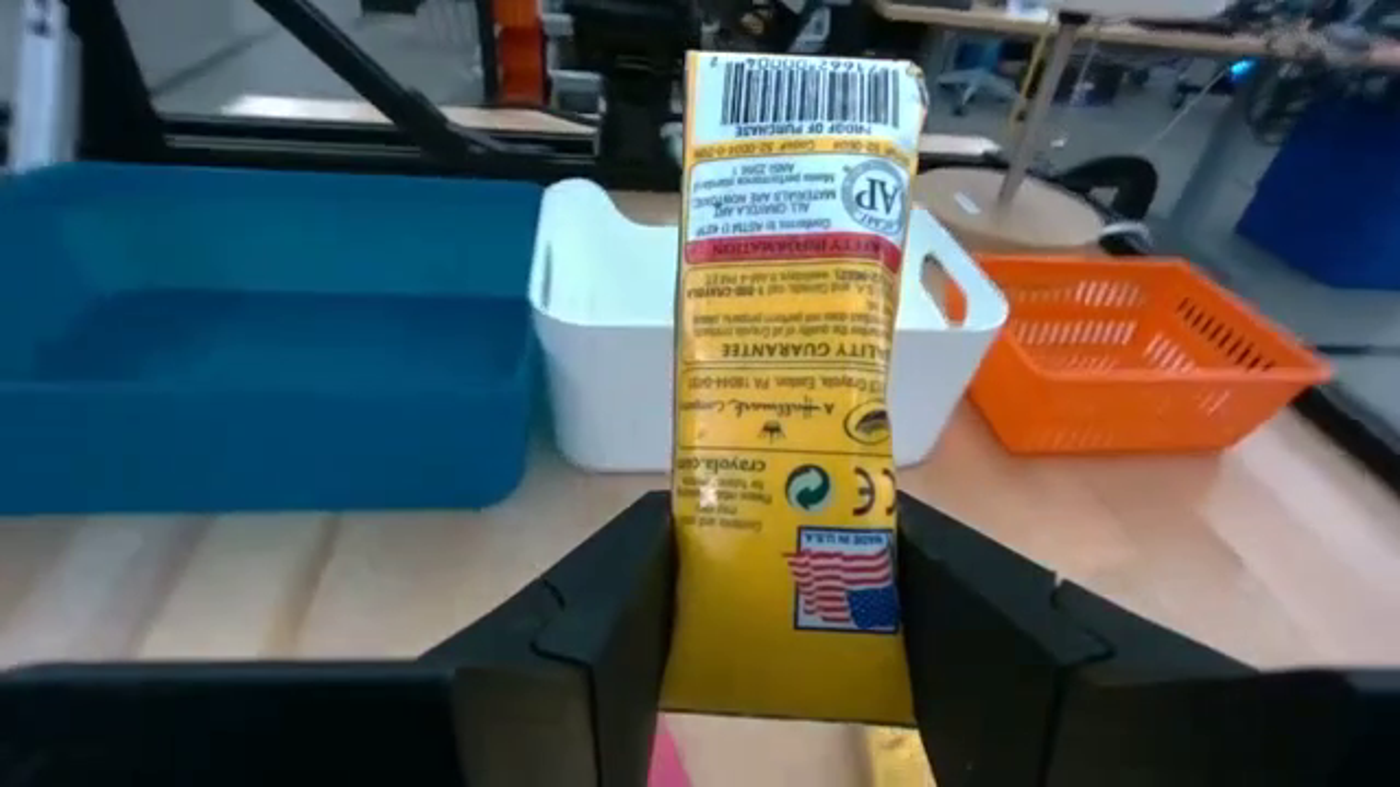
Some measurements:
**Question:** How much jaw opening does the yellow packet located at (792, 329) require, in cm? Leave out the unit.
**Answer:** 2.8

**Question:** How long is the yellow packet located at (792, 329) from one end to the other, in cm? Leave out the unit.
**Answer:** 8.7

**Question:** Compare the white tray located at (613, 348) with the teal tray located at (241, 329): which one is closer to the camera?
**Answer:** white tray

**Question:** Which is the more distant of the yellow packet located at (792, 329) and the orange tray located at (1138, 339)?
**Answer:** orange tray

